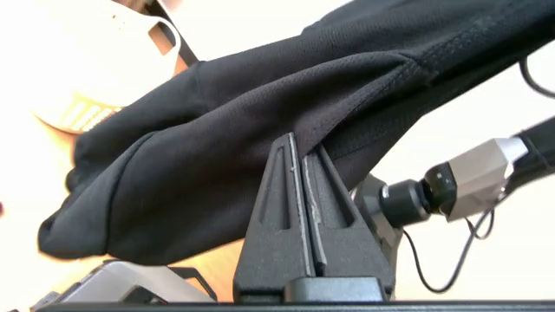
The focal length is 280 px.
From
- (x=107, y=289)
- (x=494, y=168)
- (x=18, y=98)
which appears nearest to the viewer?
(x=494, y=168)

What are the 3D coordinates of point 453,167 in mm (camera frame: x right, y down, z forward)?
(301, 18, 472)

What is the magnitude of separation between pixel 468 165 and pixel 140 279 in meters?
0.829

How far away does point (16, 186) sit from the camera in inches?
32.51

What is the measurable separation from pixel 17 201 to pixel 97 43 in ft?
1.988

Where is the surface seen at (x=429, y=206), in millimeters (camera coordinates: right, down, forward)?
(280, 91, 509)

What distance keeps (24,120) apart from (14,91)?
0.104m

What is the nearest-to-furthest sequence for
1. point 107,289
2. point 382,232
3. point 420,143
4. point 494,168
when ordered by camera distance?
point 494,168 → point 382,232 → point 107,289 → point 420,143

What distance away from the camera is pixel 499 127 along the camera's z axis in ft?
3.413

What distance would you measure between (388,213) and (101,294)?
2.320 ft

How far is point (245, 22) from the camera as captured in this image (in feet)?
4.173

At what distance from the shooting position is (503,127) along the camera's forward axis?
3.390ft

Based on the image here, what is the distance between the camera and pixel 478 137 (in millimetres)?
1075

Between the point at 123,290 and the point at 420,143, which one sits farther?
the point at 420,143

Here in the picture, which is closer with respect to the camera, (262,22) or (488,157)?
(488,157)

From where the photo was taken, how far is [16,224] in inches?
31.32

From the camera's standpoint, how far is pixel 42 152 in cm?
90.0

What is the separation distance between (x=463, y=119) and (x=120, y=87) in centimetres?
139.2

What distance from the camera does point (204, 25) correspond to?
53.09 inches

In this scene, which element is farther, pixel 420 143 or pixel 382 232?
pixel 420 143

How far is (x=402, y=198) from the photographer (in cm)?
51.9

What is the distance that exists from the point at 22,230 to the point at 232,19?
3.640 feet

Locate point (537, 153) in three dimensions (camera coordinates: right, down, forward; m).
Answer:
(0.368, -0.004, 0.392)
